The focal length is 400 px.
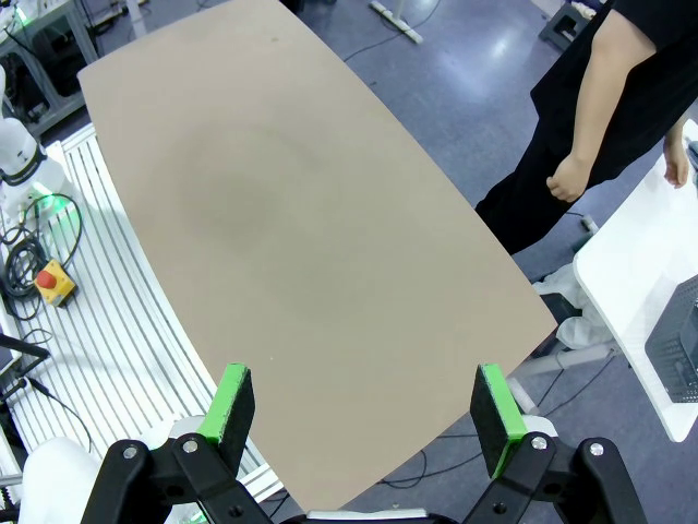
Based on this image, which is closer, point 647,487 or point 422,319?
point 422,319

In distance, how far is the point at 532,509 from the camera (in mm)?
1398

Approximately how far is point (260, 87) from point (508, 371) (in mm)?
800

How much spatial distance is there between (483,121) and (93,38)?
2.450m

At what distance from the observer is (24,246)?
73.8 centimetres

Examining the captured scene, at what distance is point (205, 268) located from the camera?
0.677m

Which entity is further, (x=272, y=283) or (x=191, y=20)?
(x=191, y=20)

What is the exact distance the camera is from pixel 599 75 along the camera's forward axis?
578mm

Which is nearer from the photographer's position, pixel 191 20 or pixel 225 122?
pixel 225 122

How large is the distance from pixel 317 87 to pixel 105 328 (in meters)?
0.721

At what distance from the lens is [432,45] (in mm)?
2215

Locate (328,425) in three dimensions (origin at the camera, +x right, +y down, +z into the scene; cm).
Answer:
(-3.5, 25.6, 61.7)

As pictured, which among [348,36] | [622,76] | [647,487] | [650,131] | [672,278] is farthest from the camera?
[348,36]

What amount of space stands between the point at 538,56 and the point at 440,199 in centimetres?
245.5

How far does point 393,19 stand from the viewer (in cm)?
219.4

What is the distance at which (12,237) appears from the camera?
752 mm

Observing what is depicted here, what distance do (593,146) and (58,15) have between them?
2054mm

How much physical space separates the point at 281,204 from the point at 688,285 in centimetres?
99.8

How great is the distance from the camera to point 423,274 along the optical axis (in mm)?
723

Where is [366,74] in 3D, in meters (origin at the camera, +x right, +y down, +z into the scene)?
(0.095, -1.101, 2.044)

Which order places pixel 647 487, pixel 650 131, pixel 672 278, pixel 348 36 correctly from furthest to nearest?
pixel 348 36
pixel 647 487
pixel 672 278
pixel 650 131

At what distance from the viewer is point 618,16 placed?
489 millimetres

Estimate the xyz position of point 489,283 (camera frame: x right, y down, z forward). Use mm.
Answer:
(270, 26, 735)
